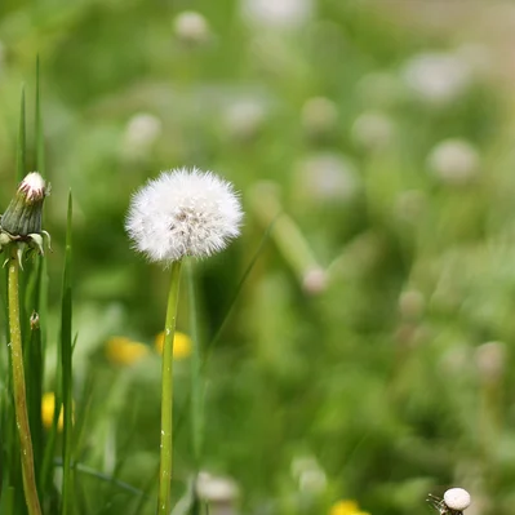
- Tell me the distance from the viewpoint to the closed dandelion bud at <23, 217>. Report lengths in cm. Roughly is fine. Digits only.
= 50
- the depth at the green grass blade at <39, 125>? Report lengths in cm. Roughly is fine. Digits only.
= 60
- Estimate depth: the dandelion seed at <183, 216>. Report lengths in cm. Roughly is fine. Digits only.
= 52
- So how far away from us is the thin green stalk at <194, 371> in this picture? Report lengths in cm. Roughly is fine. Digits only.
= 57
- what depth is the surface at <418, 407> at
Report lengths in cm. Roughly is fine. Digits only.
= 90
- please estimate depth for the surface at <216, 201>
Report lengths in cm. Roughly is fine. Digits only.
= 53
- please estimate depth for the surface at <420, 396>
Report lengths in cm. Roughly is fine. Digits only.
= 90
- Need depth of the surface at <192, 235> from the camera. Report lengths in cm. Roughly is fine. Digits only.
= 52
